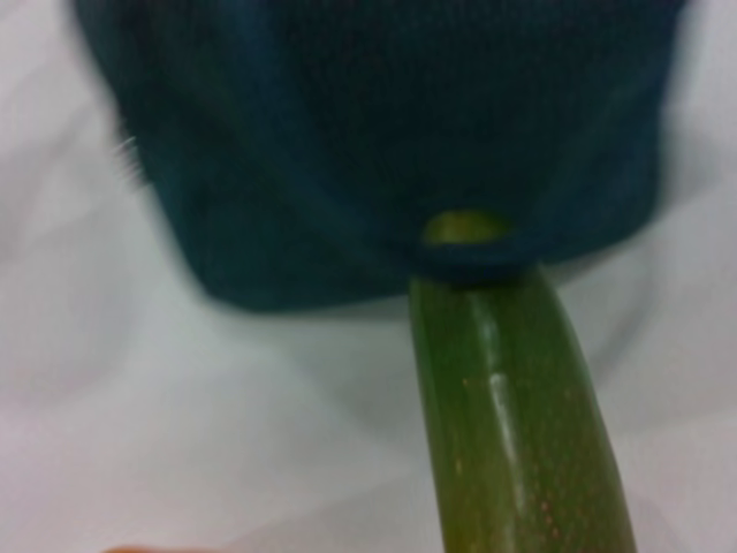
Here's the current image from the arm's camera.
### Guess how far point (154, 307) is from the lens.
~32.1 cm

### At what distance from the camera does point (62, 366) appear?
~31.8 cm

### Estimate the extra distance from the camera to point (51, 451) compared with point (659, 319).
~4.5 cm

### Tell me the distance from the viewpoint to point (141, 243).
~34.4 cm

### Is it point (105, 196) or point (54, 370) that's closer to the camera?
point (54, 370)

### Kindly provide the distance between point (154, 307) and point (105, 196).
~8.5 cm

